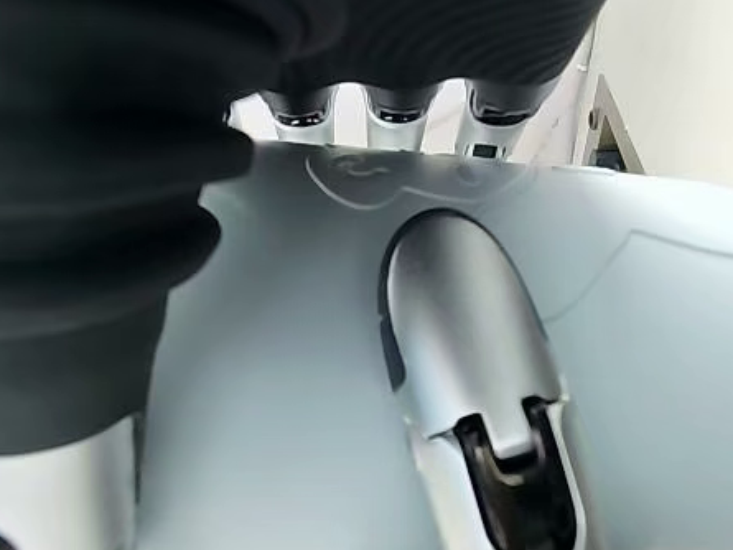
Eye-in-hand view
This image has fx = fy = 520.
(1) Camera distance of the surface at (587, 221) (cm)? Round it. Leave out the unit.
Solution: 10
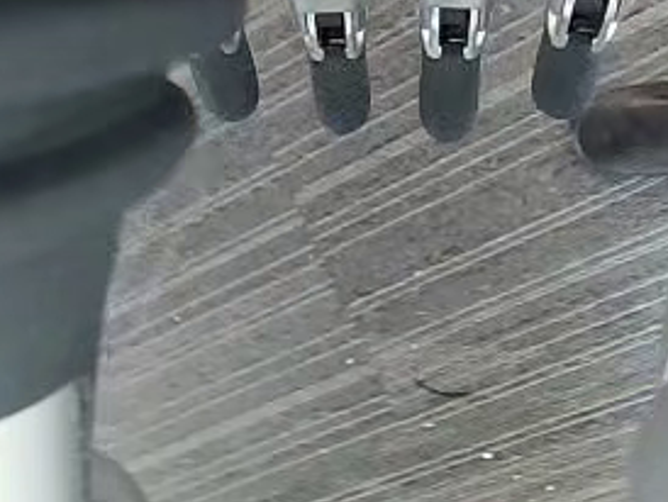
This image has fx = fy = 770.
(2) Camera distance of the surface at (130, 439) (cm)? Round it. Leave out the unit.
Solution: 81
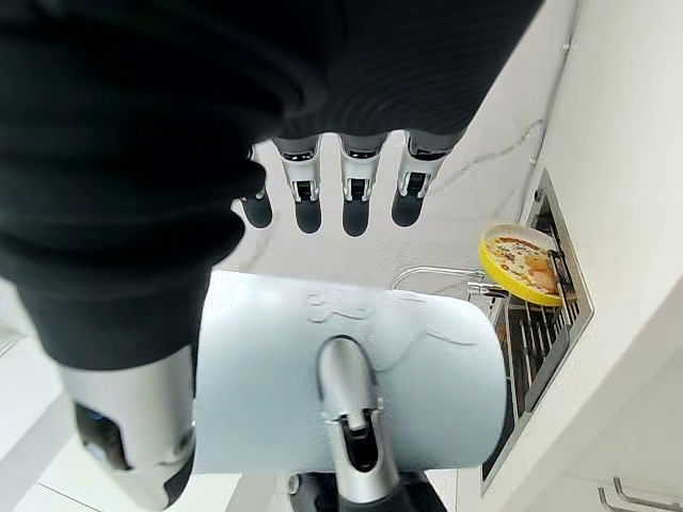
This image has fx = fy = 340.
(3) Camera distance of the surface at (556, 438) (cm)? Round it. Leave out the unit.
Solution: 56
